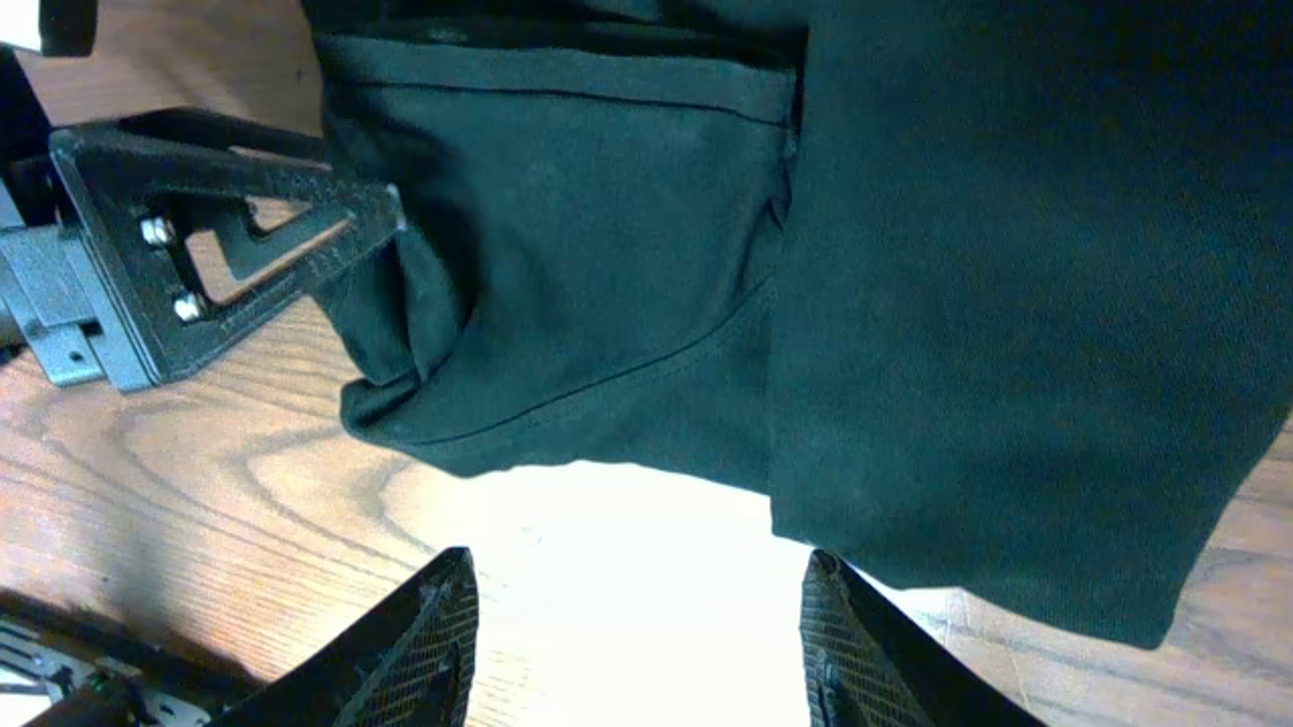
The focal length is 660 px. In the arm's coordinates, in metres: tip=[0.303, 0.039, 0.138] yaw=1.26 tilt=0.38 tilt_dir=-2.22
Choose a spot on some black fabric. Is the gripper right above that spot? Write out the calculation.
Black fabric: at (841, 253)
Going straight down, the gripper lands at: (786, 352)
Gap right in the image ≈ 0.015 m
Gap up in the image ≈ 0.033 m
Image right, in the arm's axes = (cos(yaw), sin(yaw)) = (cos(1.26), sin(1.26)) = (0.306, 0.952)
Image up, in the arm's axes = (-sin(yaw), cos(yaw)) = (-0.952, 0.306)
Move = gap right · image right + gap up · image up = 0.015 · (0.306, 0.952) + 0.033 · (-0.952, 0.306) = (-0.027, 0.024) m
Goal = tip + move = (0.303, 0.039) + (-0.027, 0.024) = (0.276, 0.063) m
Length of the move = √((-0.027)² + 0.024²) = 0.036 m
Lined up (within 0.02 m)? 0.036 ≥ 0.02, so no
